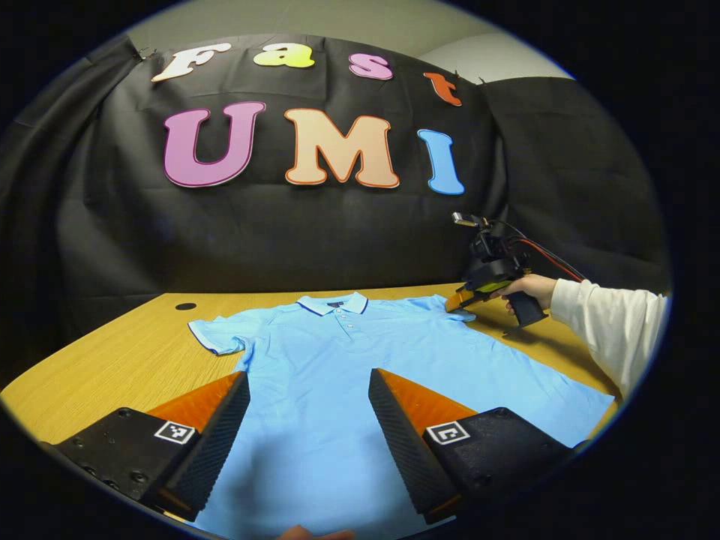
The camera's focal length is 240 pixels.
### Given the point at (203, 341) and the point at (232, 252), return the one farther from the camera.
the point at (232, 252)

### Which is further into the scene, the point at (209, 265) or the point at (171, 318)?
the point at (209, 265)

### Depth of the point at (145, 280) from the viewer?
around 483 millimetres

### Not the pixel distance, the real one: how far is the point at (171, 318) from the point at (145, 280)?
around 270 millimetres

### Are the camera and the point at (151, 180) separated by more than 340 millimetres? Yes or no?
yes

